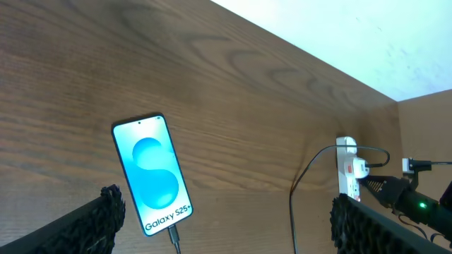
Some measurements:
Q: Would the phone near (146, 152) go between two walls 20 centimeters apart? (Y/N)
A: Y.
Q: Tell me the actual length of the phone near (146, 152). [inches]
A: Somewhere around 6.3 inches.
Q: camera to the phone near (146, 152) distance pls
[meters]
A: Approximately 0.319 meters.
